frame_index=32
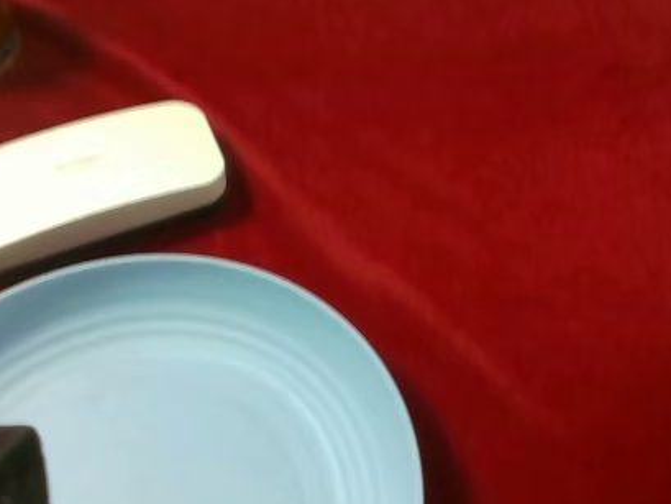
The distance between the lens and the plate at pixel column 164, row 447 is 40.6 cm.
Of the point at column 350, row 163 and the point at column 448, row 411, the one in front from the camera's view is the point at column 448, row 411.
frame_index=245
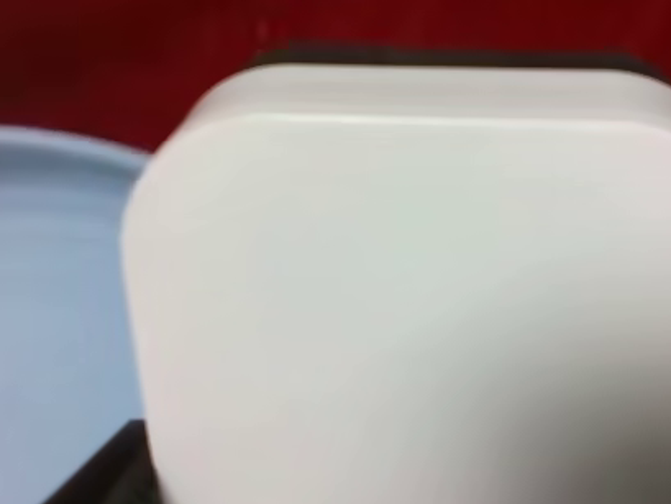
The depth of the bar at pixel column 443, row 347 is 9.6 cm.
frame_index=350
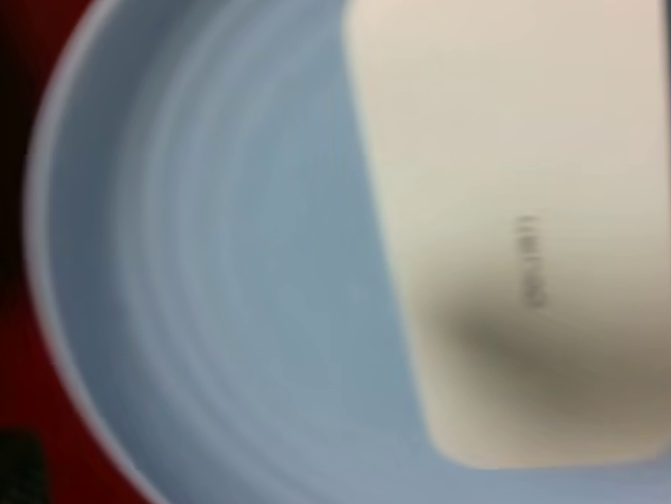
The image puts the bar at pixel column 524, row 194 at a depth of 20.5 cm.
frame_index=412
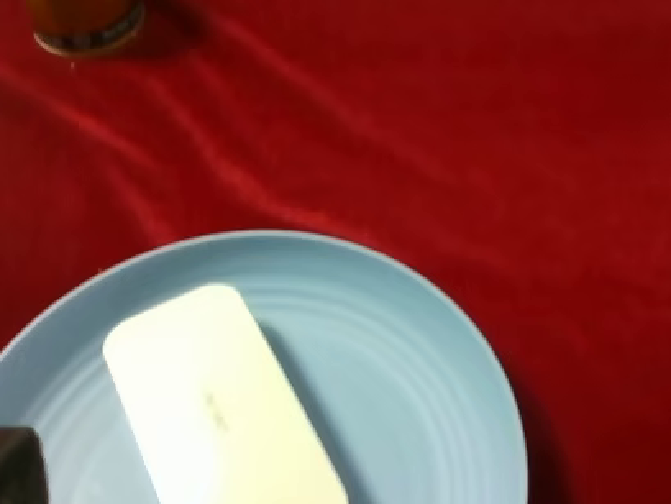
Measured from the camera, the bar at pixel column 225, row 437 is 38.8 cm away.
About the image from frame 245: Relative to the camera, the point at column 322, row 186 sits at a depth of 8.9 cm.
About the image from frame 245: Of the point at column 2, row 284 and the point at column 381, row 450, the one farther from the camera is the point at column 2, row 284.
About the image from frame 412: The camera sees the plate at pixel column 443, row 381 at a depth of 40.7 cm.
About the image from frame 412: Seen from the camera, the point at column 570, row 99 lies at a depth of 51.3 cm.
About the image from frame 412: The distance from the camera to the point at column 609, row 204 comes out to 46.8 cm.
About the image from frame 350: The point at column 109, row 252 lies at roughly 24.4 cm from the camera.
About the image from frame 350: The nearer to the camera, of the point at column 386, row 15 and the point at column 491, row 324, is the point at column 386, row 15.
